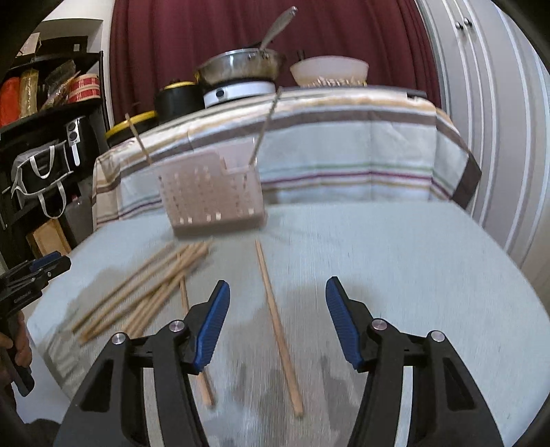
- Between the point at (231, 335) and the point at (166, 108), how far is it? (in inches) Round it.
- 32 in
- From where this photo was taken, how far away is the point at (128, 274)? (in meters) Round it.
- 0.28 m
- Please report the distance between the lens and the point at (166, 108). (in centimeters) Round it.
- 61 cm
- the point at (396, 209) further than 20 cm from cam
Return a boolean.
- true
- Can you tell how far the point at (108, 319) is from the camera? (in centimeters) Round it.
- 19 cm
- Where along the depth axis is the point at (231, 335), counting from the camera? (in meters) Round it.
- 0.18 m
